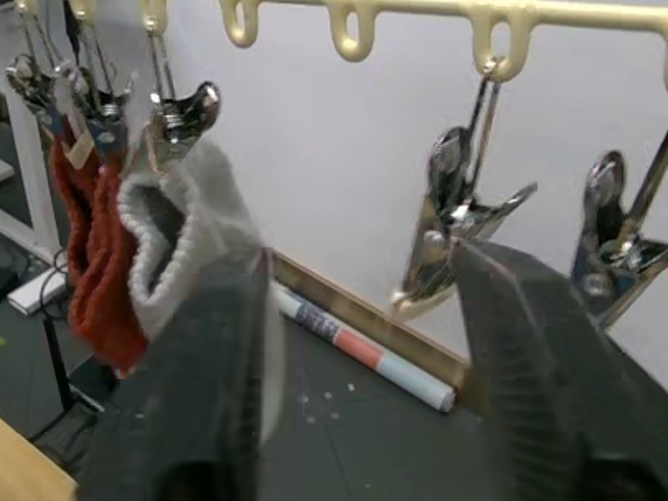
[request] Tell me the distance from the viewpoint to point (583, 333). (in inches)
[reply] Point (583, 333) sits about 3.0 inches away.
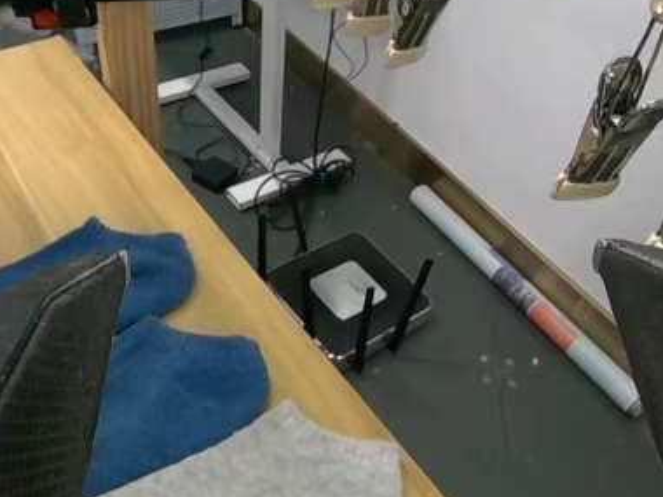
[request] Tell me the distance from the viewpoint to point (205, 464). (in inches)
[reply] Point (205, 464) sits about 14.0 inches away.
